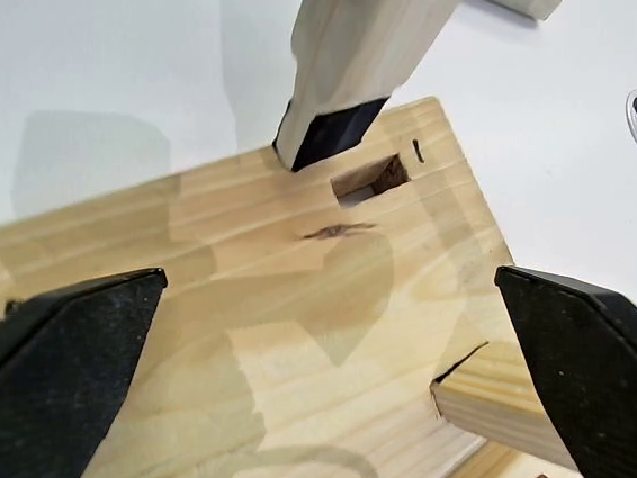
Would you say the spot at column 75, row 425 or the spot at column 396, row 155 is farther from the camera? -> The spot at column 396, row 155
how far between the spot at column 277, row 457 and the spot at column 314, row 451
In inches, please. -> 0.5 inches
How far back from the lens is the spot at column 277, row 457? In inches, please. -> 4.5 inches
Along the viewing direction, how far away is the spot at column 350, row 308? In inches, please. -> 5.2 inches
